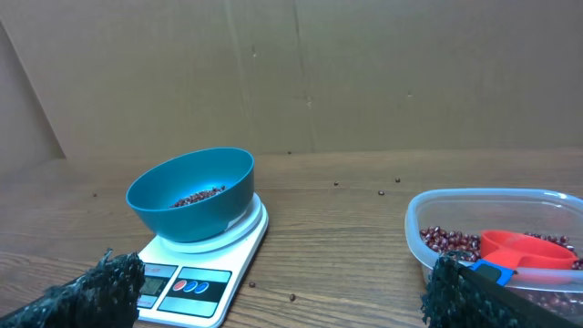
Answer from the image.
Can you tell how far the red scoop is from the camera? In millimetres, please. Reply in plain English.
236 mm or so.
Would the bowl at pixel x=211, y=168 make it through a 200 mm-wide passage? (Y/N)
Y.
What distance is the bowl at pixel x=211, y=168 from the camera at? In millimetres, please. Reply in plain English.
About 469 mm from the camera.
